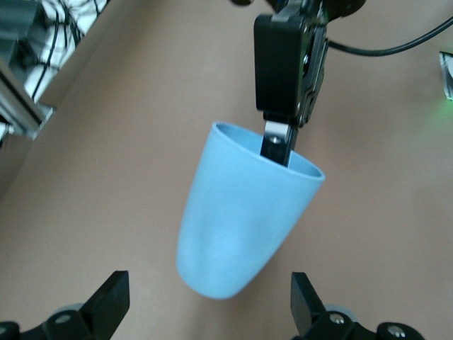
How far left or right should I steer the arm to line up with the cup seen at column 248, row 200? Use a full sentence. -> Seen from the wrist camera, the cup seen at column 248, row 200 is offset from the fingertips by 25 millimetres right.
Moving forward 30 millimetres along where it's aimed, does the hand stay short of the cup seen at column 248, row 200? Write 1 for yes and 0 for no. -> 1
